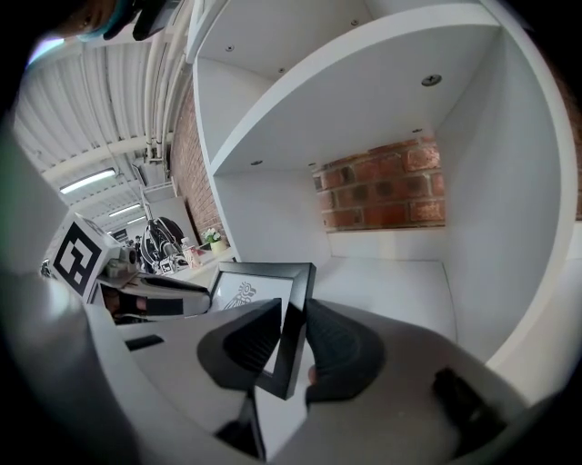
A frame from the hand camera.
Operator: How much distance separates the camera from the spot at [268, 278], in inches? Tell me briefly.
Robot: The spot at [268, 278] appears at a camera distance of 5.2 in.
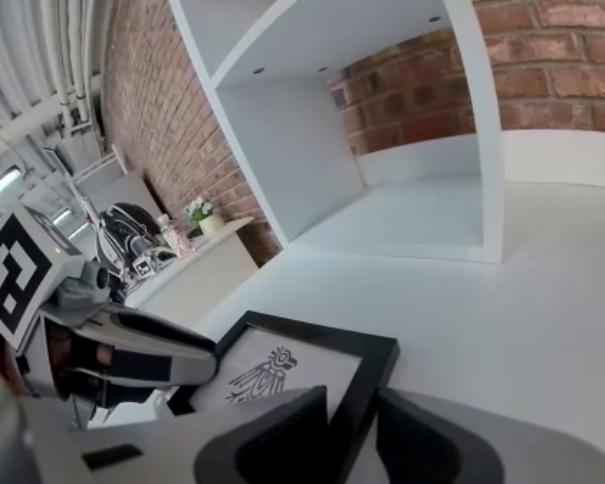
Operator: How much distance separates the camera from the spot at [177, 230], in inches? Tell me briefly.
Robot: The spot at [177, 230] appears at a camera distance of 31.7 in.
